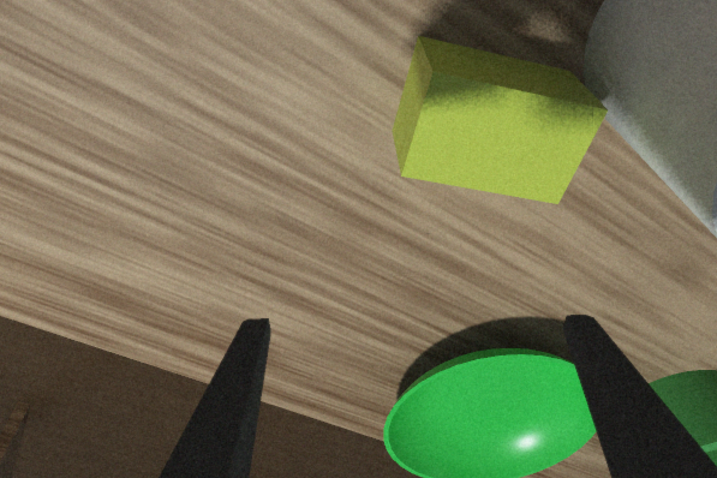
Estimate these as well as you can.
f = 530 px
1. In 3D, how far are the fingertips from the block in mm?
95 mm
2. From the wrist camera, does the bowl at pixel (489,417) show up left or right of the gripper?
Right
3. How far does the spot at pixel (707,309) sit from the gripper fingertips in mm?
259 mm
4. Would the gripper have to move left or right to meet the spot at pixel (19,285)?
Left
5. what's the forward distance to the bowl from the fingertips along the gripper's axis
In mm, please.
129 mm
